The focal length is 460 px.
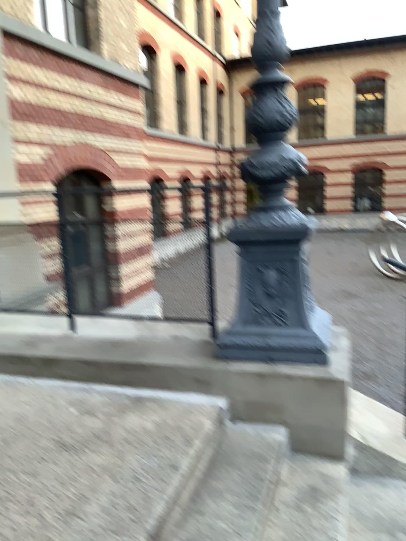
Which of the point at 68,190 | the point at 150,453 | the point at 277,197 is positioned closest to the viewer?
the point at 150,453

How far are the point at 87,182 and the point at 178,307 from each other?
104 centimetres

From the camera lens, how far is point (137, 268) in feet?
10.1

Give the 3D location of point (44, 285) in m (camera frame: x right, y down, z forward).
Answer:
(-1.15, 0.11, 3.32)

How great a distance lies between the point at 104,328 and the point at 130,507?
1.64 metres

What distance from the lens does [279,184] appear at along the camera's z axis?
99.5 inches

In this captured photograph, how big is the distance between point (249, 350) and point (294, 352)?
253 millimetres

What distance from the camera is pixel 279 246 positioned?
255 cm

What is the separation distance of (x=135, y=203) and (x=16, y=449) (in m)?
1.58

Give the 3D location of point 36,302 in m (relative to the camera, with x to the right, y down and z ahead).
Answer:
(-1.23, 0.24, 3.37)

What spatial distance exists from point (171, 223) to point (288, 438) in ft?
4.72

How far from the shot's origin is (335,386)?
237 cm

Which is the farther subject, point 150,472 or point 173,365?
point 173,365

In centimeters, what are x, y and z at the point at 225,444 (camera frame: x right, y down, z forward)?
(11, 88, 231)

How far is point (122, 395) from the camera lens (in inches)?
101

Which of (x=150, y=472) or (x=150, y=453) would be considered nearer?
(x=150, y=472)

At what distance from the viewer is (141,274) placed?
3.08 metres

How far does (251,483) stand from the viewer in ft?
6.58

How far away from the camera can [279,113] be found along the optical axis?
2.47 meters

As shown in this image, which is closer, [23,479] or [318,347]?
[23,479]

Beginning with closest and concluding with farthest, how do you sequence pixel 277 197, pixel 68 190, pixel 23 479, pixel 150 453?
pixel 23 479
pixel 150 453
pixel 277 197
pixel 68 190

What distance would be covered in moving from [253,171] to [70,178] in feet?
4.29

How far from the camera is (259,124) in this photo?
249 cm
